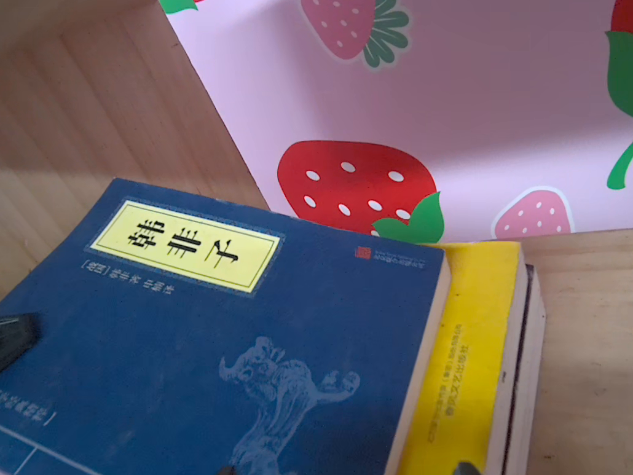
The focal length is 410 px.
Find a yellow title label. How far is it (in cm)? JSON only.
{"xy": [211, 251], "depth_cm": 19.2}
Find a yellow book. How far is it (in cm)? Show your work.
Pixel: (461, 425)
Opposite edges: (410, 431), (504, 453)
Size in the image = √((504 − 410)² + (453 − 431)²) = 97 px
Physical size ≈ 2.9 cm
Distance = focal length × physical size ÷ size in the image = 410 × 2.9 ÷ 97 = 12.3 cm
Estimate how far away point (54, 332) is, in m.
0.176
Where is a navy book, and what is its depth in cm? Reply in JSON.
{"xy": [236, 341], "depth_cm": 16.2}
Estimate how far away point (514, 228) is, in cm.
38.9
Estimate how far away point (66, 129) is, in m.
0.222
